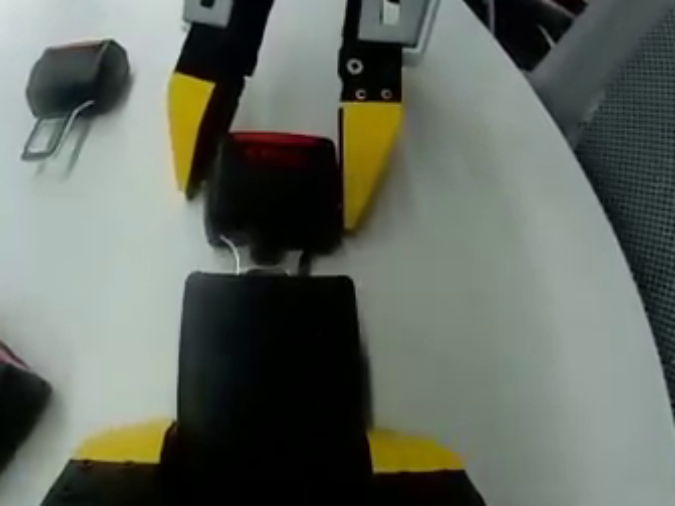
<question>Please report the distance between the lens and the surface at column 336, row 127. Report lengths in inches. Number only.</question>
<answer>8.2</answer>
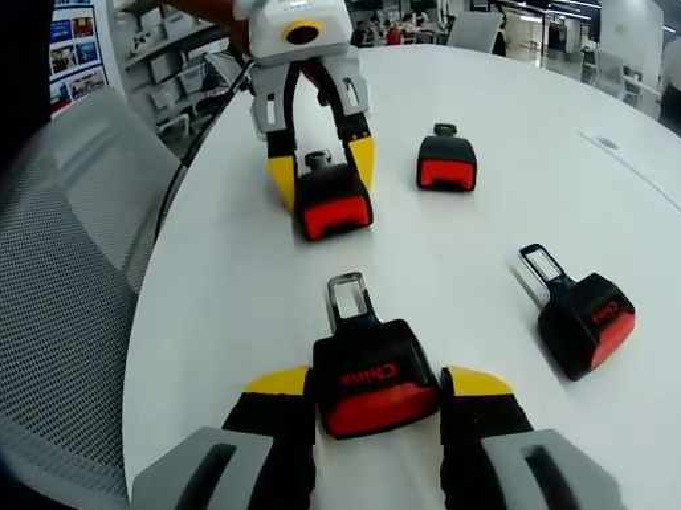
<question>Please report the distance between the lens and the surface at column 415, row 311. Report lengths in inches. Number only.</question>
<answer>6.1</answer>
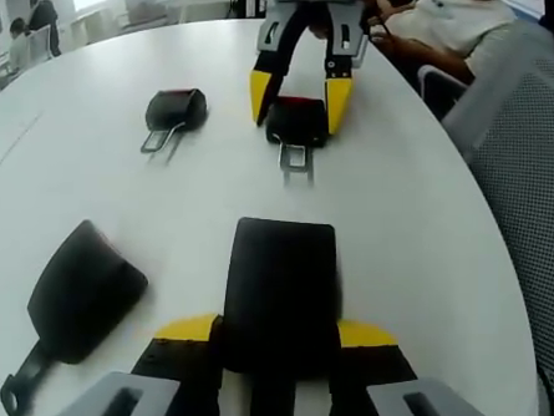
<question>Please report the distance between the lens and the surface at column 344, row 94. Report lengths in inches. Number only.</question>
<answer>7.9</answer>
